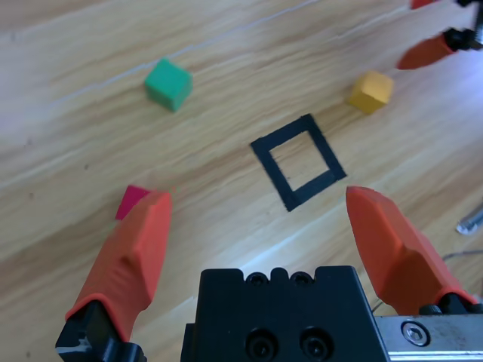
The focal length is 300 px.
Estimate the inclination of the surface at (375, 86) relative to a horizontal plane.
1 degree
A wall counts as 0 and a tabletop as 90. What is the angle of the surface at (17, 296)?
90 degrees
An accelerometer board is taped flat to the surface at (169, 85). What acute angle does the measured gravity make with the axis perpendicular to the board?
1 degree
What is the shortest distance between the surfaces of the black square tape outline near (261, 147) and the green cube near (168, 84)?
9.9 cm
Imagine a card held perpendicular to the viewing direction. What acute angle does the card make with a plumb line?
75 degrees
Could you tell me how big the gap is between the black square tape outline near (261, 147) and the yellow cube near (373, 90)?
5.8 cm
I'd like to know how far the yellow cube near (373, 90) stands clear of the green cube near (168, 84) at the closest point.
21.8 cm
